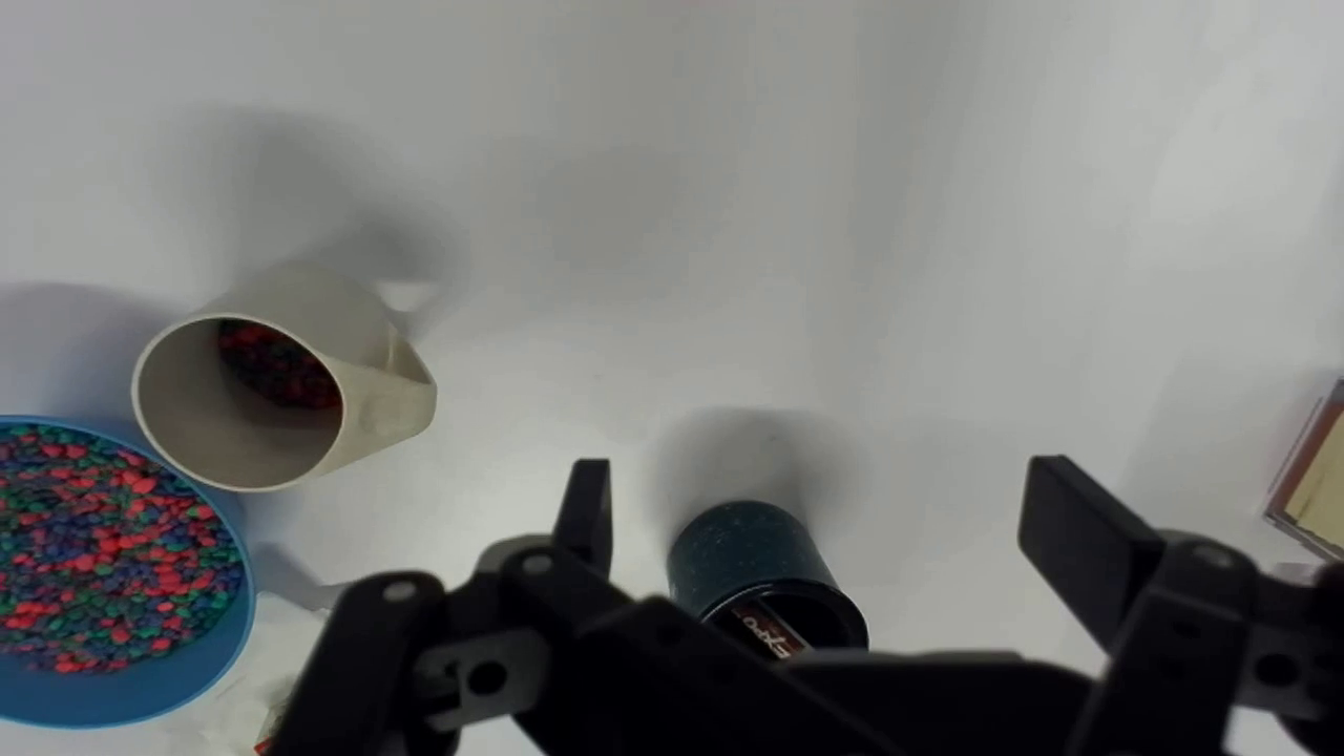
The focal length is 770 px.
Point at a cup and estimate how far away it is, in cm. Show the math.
Position in the image: (249, 444)
Edge pixels: (160, 453), (392, 323)
Size in the image = sqrt((392 - 160)**2 + (453 - 323)**2) = 266 px
Physical size ~ 11.8 cm
Distance from the camera = focal length * physical size / size in the image = 770 * 11.8 / 266 = 34.2 cm
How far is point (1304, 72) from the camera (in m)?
0.42
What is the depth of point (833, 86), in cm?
39.3
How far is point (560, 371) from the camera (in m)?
0.43
